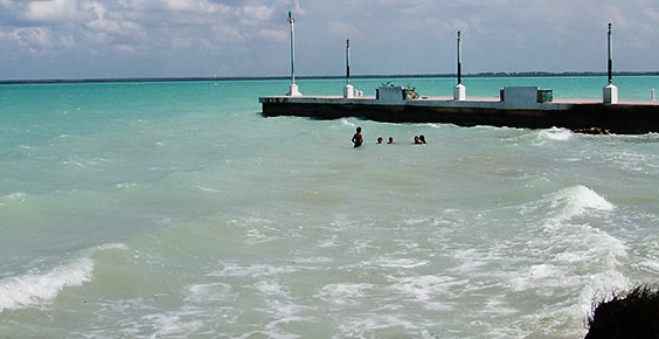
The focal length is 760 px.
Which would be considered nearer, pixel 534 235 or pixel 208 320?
pixel 208 320

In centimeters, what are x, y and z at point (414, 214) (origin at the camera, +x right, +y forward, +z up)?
(179, 1608, -95)

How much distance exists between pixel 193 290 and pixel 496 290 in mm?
4237

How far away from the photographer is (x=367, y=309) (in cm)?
969

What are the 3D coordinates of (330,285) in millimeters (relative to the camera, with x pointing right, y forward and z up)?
(17, 10862, -1630)

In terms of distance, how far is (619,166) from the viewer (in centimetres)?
2326

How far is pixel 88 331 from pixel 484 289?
5016mm

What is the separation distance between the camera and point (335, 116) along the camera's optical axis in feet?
161

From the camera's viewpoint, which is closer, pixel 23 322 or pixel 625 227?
pixel 23 322

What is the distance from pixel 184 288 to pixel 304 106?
41208mm

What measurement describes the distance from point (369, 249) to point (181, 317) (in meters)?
4.06

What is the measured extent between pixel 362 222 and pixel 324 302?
5.38 meters

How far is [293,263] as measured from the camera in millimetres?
12273

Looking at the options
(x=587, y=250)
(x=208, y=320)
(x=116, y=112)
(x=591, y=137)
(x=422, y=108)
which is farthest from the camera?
(x=116, y=112)

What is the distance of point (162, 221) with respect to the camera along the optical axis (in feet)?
53.7

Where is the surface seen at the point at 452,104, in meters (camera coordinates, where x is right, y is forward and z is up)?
(6.86, 42.06, 3.60)

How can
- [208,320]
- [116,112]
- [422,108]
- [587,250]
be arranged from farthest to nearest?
[116,112]
[422,108]
[587,250]
[208,320]

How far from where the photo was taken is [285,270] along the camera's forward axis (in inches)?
467

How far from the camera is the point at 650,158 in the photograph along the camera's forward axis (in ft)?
82.7

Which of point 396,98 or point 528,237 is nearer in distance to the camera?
point 528,237

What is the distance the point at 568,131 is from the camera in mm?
35522

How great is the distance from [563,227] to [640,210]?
2.89m

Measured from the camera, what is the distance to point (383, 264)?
11856mm
